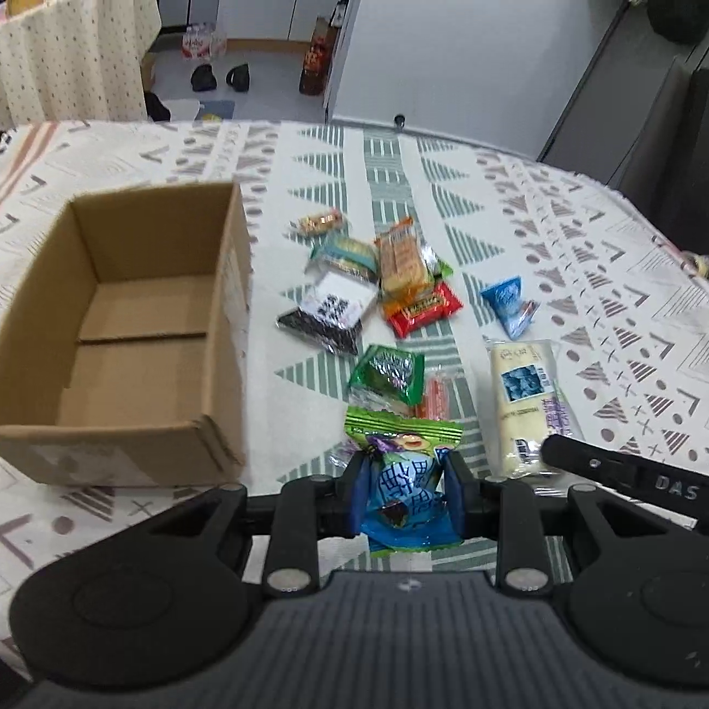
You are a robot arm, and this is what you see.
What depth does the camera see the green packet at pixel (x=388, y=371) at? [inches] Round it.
About 12 inches
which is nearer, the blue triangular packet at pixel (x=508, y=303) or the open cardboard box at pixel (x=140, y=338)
The open cardboard box
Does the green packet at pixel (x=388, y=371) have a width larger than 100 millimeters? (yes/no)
No
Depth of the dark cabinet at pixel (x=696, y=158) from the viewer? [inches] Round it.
About 22 inches
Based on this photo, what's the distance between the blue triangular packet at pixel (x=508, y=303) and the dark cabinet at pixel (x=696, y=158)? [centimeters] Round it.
About 59 centimeters
